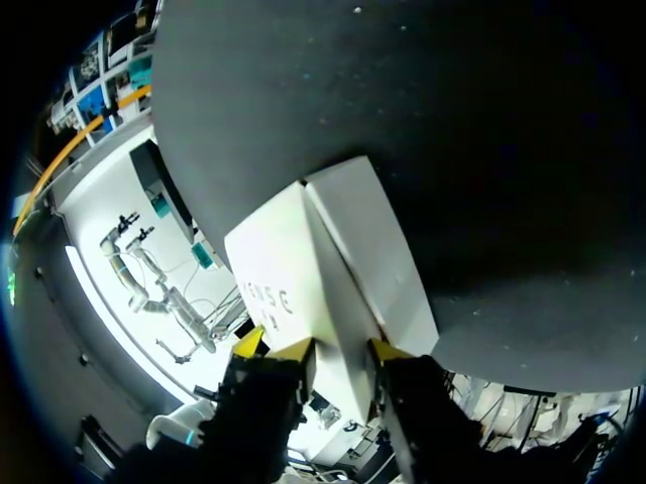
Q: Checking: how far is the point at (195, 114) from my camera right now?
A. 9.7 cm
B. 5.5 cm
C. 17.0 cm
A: C.
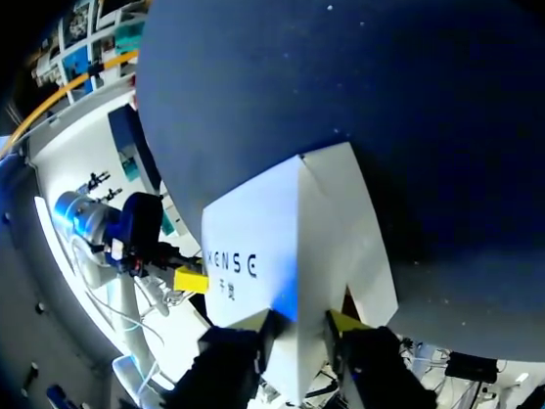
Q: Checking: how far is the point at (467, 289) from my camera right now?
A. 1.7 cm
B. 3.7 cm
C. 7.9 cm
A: C.
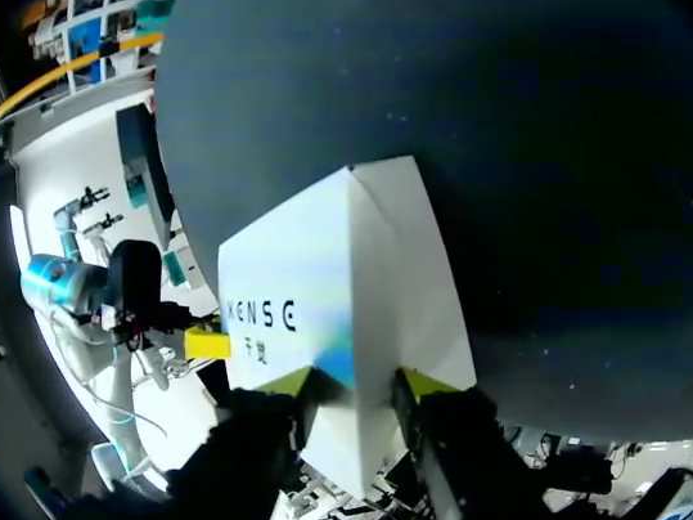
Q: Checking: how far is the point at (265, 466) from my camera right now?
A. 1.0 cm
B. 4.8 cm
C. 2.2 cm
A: B.
